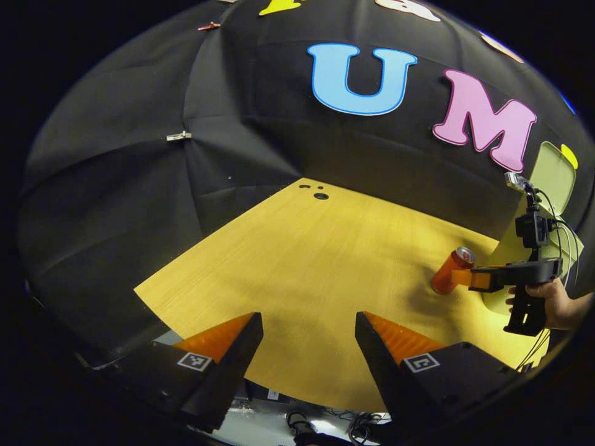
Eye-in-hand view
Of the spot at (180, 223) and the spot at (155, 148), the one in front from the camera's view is the spot at (155, 148).
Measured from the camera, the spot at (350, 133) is 567 millimeters away.
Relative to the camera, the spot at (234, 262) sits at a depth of 385 millimeters.
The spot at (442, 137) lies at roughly 422 millimeters from the camera.
